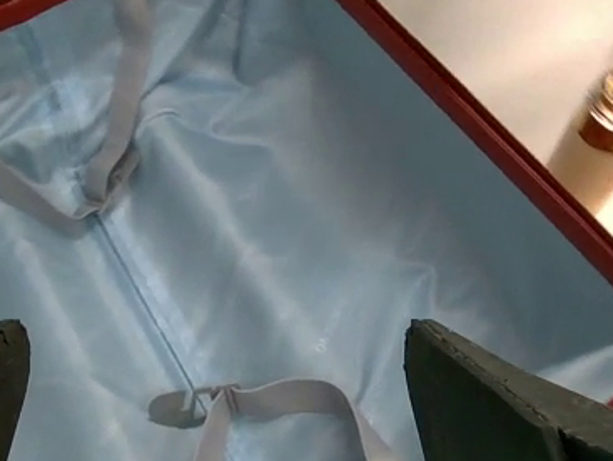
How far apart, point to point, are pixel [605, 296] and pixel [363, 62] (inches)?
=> Estimated: 8.3 in.
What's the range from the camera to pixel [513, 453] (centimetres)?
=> Roughly 9.5 cm.
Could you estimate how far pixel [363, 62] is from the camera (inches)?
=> Estimated at 17.6 in.
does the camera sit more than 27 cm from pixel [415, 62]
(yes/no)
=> Yes.
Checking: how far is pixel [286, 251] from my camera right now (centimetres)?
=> Roughly 45.0 cm from the viewpoint.
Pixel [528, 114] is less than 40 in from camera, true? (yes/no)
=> Yes.
